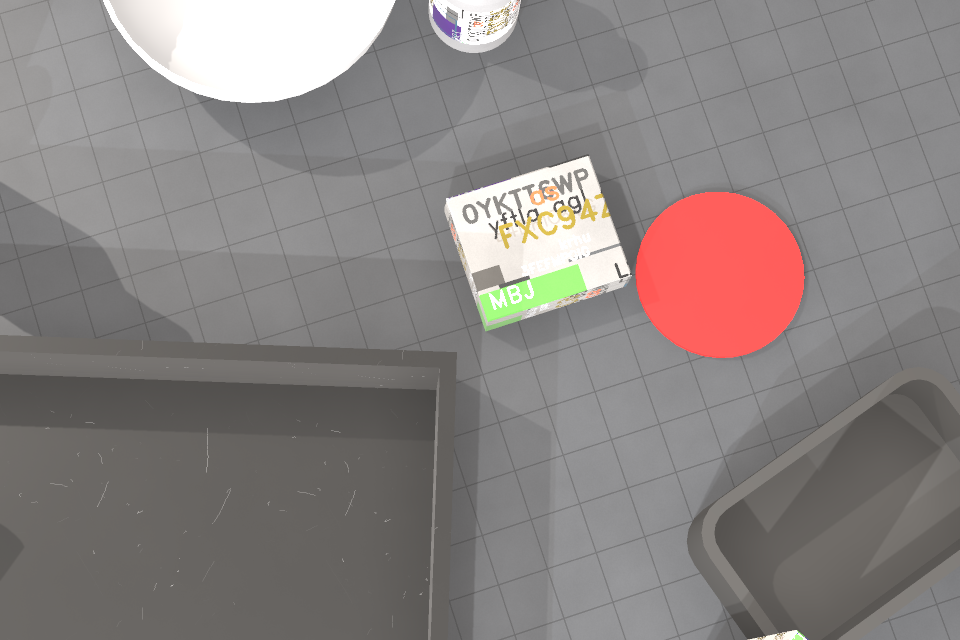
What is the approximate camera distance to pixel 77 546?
3.504 feet

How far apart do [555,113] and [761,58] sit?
0.416ft

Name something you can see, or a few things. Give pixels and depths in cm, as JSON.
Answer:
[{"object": "box", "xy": [537, 242], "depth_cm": 108.7}]

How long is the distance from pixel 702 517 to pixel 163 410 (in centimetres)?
30.3

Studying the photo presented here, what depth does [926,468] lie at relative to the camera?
43.27 inches

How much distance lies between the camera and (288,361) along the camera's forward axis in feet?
3.35

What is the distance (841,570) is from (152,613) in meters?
0.38

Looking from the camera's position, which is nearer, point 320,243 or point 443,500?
point 443,500

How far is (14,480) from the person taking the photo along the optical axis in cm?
107.4

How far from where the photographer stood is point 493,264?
1.08 m

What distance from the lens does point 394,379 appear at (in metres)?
1.06

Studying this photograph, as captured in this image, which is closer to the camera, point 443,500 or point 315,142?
point 443,500

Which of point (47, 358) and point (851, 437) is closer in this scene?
point (47, 358)

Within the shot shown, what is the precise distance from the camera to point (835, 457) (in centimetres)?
109.8

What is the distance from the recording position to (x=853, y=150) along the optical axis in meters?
1.14

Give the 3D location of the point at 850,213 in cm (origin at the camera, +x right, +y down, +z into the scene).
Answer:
(21.5, -6.2, 113.0)

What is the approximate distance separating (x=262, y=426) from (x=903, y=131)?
0.41 metres

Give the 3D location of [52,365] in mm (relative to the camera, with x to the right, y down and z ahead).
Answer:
(-231, 25, 1053)
